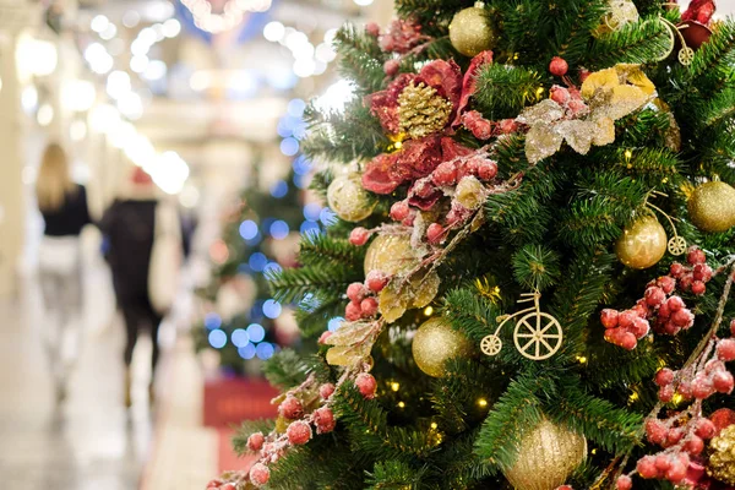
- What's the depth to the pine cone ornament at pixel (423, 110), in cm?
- about 139.8 centimeters
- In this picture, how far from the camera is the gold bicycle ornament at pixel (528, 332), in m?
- about 1.315 meters
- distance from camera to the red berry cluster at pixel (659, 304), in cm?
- about 128.4 centimeters
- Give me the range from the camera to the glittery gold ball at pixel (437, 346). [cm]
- about 136.8 centimeters
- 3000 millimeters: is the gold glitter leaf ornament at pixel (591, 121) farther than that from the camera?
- no
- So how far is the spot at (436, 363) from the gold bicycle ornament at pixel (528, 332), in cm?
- about 12.8 centimeters
